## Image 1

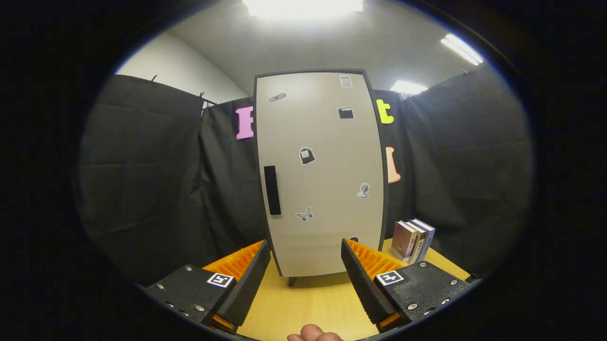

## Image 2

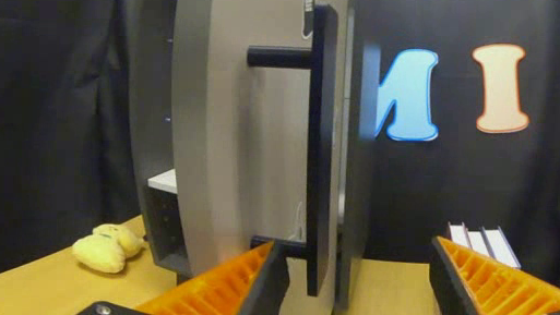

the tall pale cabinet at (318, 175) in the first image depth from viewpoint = 40.6 centimeters.
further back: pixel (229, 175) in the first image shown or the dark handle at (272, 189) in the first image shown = Pixel (229, 175) in the first image shown.
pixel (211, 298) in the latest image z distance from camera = 11.3 centimeters.
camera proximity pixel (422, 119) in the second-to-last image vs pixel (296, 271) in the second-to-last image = Pixel (296, 271) in the second-to-last image.
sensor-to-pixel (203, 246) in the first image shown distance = 89.7 centimeters.
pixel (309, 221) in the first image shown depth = 41.2 centimeters.
